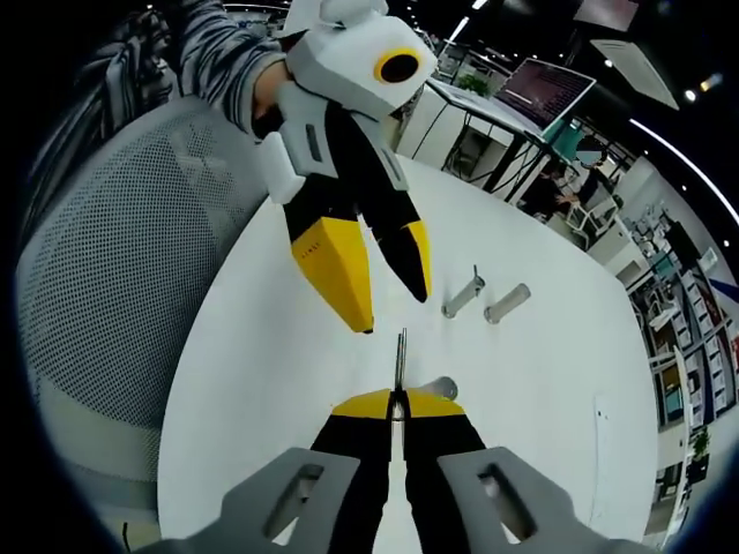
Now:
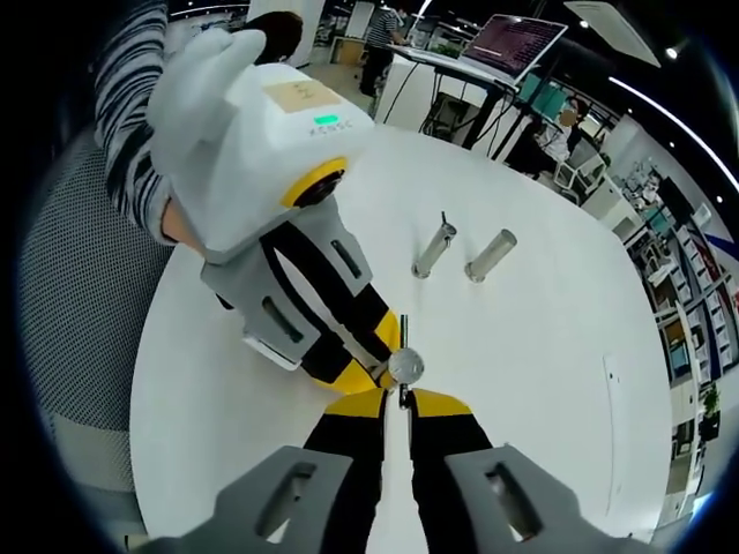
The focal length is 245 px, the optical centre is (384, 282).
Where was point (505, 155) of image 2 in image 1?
[521, 193]
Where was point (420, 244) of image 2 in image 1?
[451, 288]
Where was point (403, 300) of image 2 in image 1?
[433, 336]
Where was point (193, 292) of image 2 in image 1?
[246, 307]
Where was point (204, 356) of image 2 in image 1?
[257, 368]
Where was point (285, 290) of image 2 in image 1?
moved
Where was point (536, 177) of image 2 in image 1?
[549, 217]
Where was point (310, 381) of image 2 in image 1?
hidden
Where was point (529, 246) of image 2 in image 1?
[539, 293]
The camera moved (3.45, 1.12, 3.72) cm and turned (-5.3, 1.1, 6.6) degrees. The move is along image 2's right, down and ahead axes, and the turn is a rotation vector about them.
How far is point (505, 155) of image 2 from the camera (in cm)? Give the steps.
In image 1: (521, 193)
Lens distortion: too large to triangulate
Estimated depth: about 170.2 cm
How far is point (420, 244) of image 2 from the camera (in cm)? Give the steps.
In image 1: (451, 288)
Lens distortion: small
With the camera's turn undone = (451, 288) rotated by (5.3, -1.1, -6.6) degrees = (445, 258)
Disparity in x = 445 - 420 = 25 px
Pixels from centre = 445 - 384 = 61 px
Depth = (focal length * move right - pixels from centre * move ahead) / disparity = (245 * 3.45 - 61 * 3.72) / 25 = (845.25 - 226.92) / 25 = 618.33 / 25 = 24.7 cm
